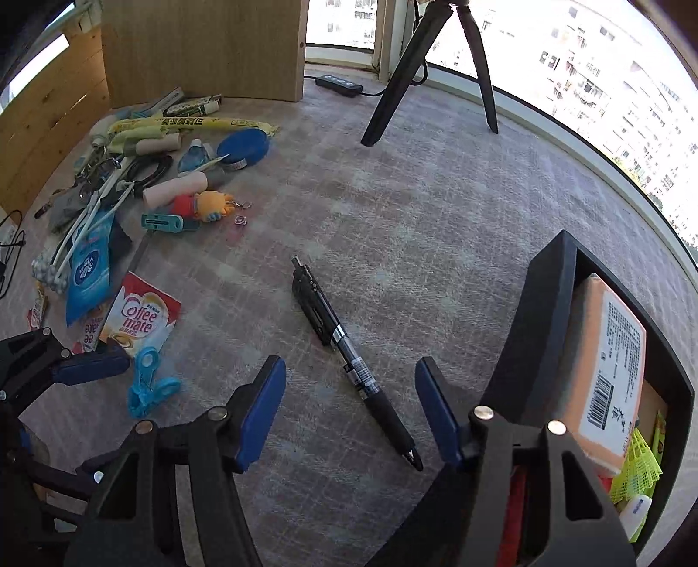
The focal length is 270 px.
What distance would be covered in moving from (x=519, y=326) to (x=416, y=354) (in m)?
0.071

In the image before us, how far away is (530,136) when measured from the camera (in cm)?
25.2

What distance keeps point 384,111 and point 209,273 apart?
0.194 meters

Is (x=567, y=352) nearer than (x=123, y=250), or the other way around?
(x=567, y=352)

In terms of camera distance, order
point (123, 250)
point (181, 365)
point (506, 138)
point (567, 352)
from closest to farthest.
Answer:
1. point (567, 352)
2. point (181, 365)
3. point (123, 250)
4. point (506, 138)

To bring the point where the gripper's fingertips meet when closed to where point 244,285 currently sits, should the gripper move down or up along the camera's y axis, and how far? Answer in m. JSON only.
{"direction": "up", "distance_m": 0.040}

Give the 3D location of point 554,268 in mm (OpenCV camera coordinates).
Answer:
(127, -14, 131)

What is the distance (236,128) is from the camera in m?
0.219

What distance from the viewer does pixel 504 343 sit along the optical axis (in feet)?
0.505

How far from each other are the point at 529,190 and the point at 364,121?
18.2cm

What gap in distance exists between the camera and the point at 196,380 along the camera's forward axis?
14.0 cm

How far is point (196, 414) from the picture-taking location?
132mm

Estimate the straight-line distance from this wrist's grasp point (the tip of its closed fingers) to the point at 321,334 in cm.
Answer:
2.9

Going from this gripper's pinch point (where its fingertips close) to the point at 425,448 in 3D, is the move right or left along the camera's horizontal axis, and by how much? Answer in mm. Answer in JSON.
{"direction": "right", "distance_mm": 42}

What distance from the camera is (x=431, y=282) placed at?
0.168m

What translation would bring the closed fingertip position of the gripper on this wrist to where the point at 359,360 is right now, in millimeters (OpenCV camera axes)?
(4, 0, 11)

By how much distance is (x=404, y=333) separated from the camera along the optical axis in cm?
15.6

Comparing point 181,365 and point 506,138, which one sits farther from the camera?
point 506,138

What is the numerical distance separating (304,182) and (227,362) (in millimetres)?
144

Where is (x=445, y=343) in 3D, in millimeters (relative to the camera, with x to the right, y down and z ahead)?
(58, 32, 154)

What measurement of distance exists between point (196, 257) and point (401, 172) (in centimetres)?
17.5

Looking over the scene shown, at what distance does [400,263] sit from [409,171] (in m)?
0.092

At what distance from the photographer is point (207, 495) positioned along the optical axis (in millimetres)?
42

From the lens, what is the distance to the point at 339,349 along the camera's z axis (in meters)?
0.145

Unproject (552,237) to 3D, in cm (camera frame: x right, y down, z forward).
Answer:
(18.3, -4.8, 18.9)

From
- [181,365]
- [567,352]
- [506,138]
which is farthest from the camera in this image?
[506,138]
